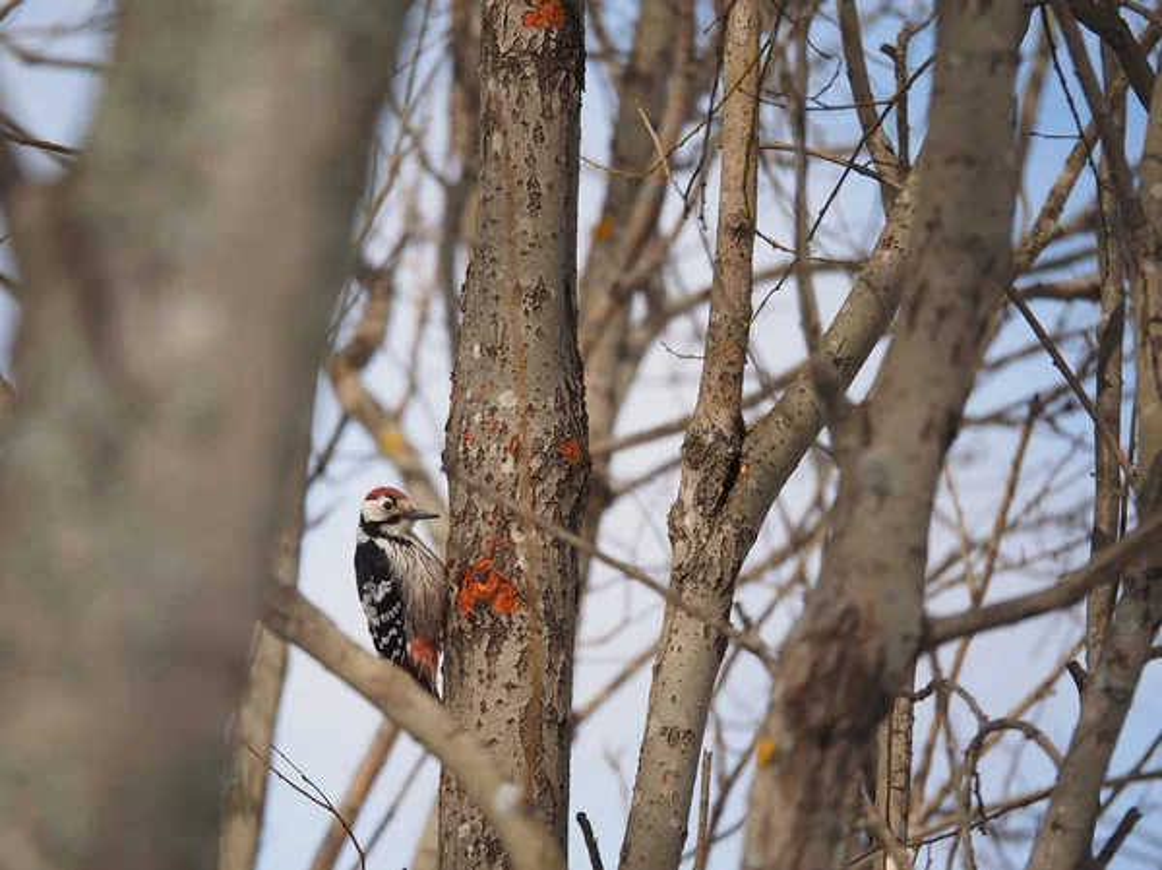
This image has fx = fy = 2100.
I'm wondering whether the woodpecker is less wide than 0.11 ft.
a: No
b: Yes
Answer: a
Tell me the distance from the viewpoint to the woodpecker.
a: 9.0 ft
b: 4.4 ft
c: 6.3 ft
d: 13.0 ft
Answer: c
